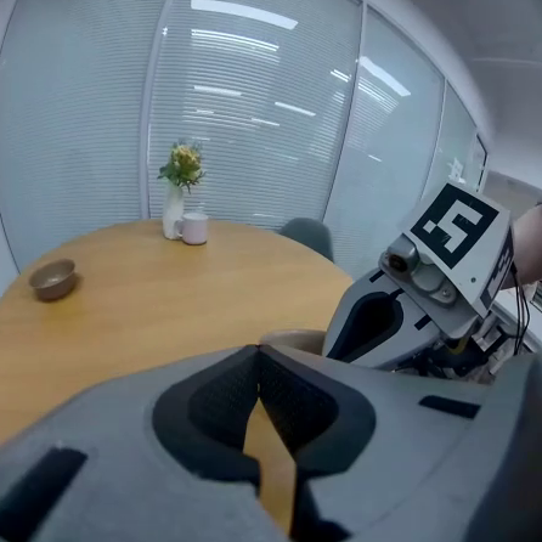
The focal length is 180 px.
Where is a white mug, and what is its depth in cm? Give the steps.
Location: (191, 229)
Edge pixels: (191, 213), (191, 244)
Apparent size = 244 - 213 = 31 px
Real size ≈ 10.4 cm
Depth = focal length * real size / apparent size = 180 * 10.4 / 31 = 60.4 cm
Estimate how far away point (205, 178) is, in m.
0.882
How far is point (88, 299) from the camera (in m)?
0.301
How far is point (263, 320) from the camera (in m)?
0.355
